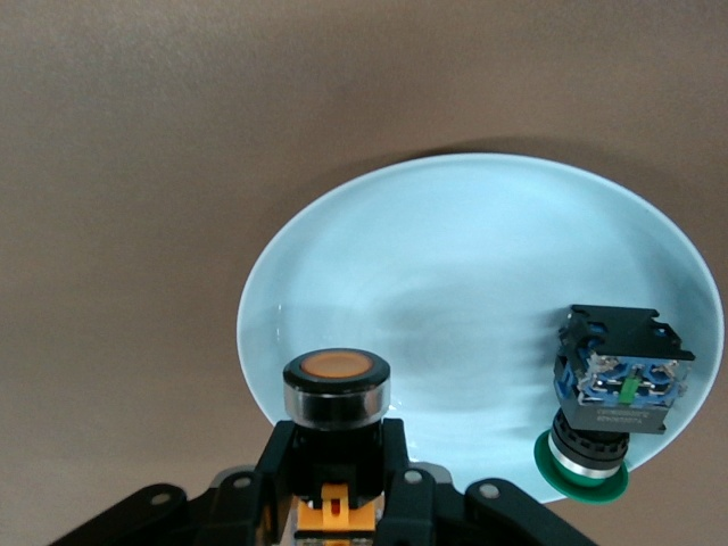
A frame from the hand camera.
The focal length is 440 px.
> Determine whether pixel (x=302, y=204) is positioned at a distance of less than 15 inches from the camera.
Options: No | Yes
Yes
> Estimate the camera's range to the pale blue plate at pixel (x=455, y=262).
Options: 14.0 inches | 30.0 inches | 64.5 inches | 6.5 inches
6.5 inches
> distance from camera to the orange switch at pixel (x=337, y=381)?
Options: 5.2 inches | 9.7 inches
5.2 inches
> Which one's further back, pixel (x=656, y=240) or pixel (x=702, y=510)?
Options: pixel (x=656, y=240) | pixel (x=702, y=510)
pixel (x=702, y=510)
